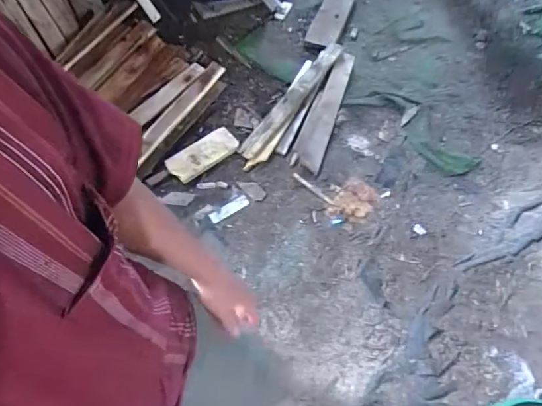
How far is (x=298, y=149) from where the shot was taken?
1713mm

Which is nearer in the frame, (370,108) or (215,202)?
(215,202)

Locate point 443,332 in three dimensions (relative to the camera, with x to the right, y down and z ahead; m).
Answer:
(0.577, 0.436, 1.311)

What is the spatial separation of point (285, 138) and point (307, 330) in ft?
2.67

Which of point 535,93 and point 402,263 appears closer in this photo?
point 402,263

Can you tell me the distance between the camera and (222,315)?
0.63 metres

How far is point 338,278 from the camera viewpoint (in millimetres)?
1449

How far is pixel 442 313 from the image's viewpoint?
134.3 centimetres

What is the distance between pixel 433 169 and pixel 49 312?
1.65 m

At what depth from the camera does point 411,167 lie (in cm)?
167.2

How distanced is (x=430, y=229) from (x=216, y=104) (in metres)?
1.06

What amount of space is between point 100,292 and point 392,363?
1.20m

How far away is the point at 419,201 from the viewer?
5.269 feet

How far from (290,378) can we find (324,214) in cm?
61.1

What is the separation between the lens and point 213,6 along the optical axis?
2075 mm

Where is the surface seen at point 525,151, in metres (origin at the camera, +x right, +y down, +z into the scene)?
(1.110, -0.227, 1.679)

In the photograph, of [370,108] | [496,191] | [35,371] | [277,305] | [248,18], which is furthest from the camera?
[248,18]

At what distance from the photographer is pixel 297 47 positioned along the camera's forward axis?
201.4 cm

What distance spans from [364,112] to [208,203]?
820 millimetres

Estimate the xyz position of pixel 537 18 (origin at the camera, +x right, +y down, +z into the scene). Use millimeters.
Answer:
(1465, -1018, 2107)

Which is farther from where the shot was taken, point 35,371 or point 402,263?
point 402,263

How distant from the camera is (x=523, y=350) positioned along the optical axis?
1274 mm

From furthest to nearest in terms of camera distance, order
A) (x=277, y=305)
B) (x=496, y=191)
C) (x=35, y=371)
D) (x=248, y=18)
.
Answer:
1. (x=248, y=18)
2. (x=496, y=191)
3. (x=277, y=305)
4. (x=35, y=371)
